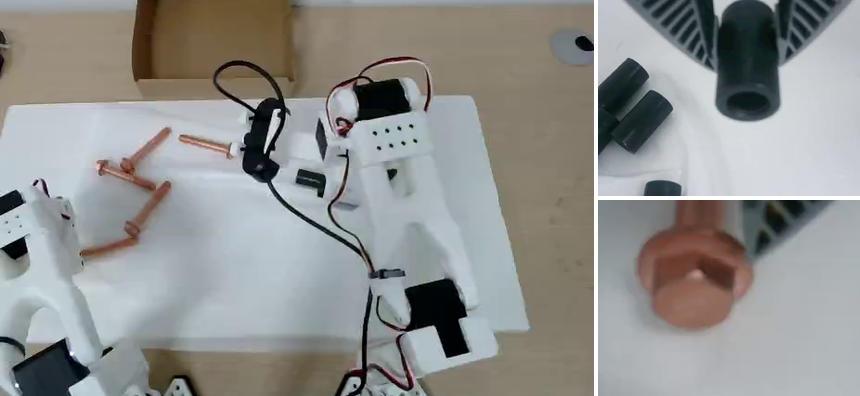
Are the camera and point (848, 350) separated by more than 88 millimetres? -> Yep
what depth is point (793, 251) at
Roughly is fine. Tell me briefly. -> 138 millimetres from the camera.
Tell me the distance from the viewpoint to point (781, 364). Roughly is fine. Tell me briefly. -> Roughly 155 millimetres from the viewpoint.
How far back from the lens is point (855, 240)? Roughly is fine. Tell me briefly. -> About 138 millimetres from the camera.
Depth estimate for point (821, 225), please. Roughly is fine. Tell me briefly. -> Depth: 135 millimetres.
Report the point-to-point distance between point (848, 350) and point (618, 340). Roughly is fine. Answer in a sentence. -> My estimate is 103 millimetres.
